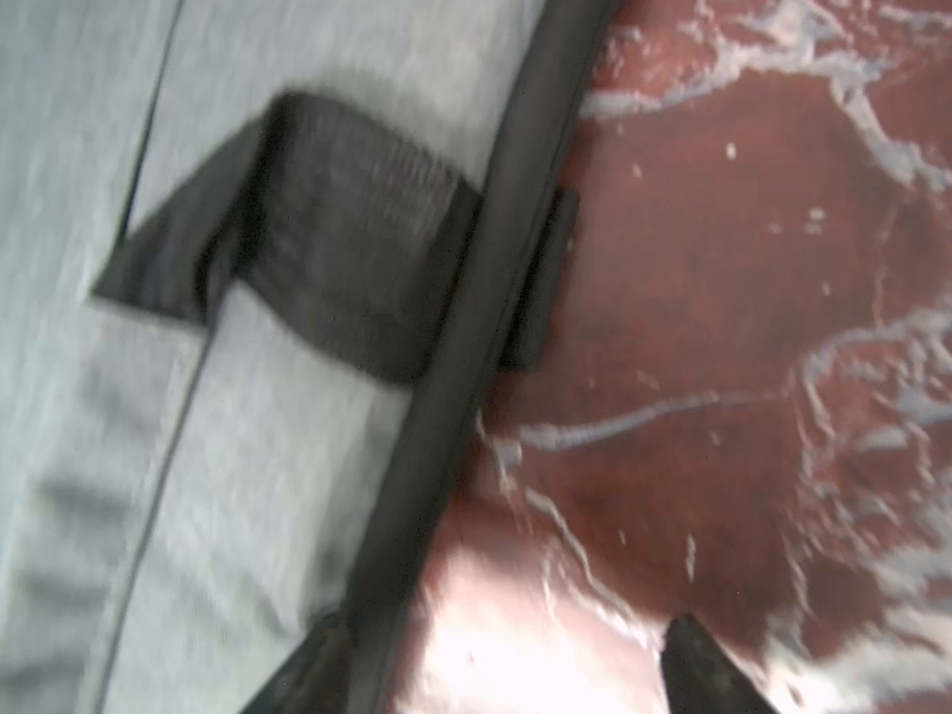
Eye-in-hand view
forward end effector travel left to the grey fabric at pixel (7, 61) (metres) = 0.06
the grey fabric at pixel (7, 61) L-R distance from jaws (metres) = left: 0.11
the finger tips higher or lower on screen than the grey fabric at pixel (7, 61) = lower
